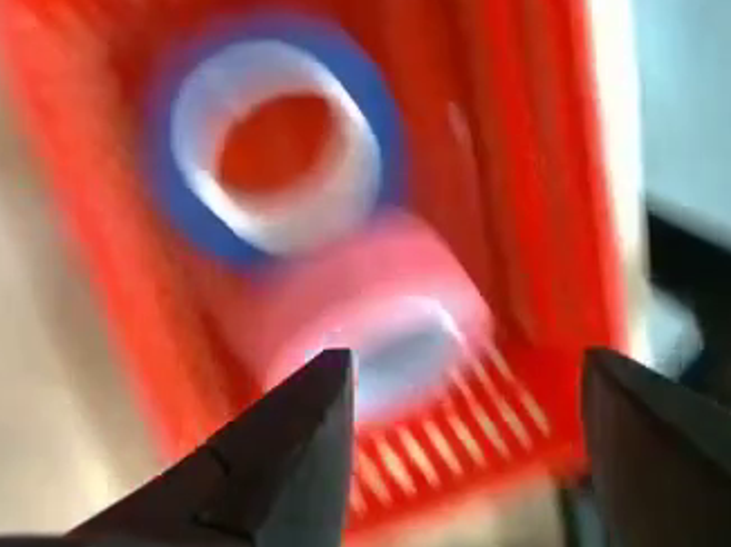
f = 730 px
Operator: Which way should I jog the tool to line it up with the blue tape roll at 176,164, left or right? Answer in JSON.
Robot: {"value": "left"}
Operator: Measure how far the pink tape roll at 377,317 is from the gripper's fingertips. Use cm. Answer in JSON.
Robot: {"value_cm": 6.3}
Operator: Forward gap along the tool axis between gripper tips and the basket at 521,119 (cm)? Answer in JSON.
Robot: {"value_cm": 7.7}
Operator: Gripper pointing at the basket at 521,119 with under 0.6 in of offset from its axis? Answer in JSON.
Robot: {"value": false}
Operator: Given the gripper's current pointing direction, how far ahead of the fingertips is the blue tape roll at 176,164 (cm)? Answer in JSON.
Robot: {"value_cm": 5.8}
